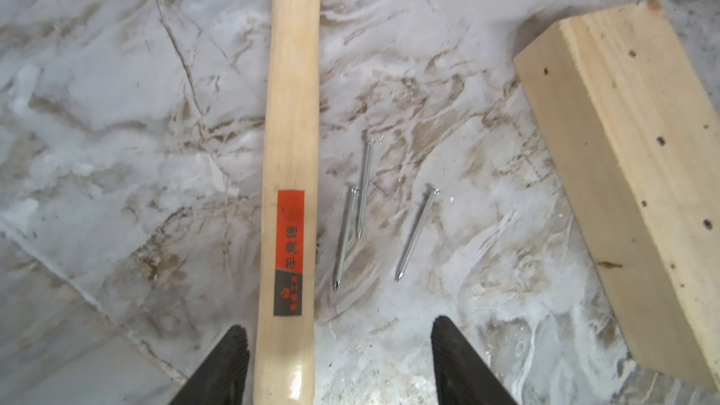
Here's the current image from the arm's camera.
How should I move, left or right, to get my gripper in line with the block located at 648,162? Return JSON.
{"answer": "right"}
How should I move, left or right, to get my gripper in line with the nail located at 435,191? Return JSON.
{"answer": "right"}
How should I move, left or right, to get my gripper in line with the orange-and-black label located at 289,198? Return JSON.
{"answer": "left"}
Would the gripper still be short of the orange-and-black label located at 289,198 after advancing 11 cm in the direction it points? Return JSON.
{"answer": false}
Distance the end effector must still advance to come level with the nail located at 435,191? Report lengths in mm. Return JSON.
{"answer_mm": 94}
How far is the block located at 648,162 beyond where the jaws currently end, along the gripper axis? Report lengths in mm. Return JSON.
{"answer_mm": 84}
